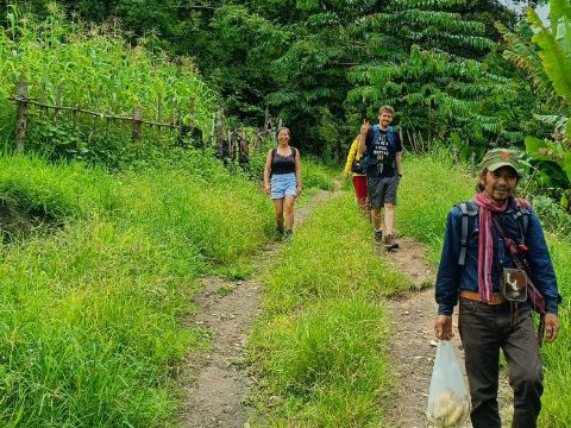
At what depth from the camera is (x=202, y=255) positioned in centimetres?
713

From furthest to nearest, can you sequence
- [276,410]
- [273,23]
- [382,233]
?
[273,23] → [382,233] → [276,410]

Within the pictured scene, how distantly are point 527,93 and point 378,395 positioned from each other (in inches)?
891

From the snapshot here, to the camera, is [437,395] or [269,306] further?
[269,306]

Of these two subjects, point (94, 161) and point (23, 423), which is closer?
point (23, 423)

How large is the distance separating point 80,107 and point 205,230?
3.02 metres

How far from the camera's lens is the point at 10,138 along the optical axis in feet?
24.7

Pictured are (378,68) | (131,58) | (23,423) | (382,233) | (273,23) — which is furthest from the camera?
(273,23)

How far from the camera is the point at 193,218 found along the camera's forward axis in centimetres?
739

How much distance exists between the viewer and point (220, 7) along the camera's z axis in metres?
24.4

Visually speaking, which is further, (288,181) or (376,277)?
(288,181)

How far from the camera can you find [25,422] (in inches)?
115

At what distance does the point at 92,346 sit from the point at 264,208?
6423 mm

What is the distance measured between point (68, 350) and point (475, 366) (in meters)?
2.36

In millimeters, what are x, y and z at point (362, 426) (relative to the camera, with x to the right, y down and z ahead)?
(499, 1361, 3692)

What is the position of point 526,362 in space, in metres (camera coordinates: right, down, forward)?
(1.34, 0.82, 3.13)

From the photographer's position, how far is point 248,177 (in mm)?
12488

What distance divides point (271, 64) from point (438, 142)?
762 cm

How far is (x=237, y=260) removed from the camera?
7445mm

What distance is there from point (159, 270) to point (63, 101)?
14.5 feet

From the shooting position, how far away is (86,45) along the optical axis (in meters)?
10.4

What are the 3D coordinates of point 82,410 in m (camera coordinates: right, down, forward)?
(-1.09, 1.05, 3.16)

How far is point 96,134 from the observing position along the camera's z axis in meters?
8.94
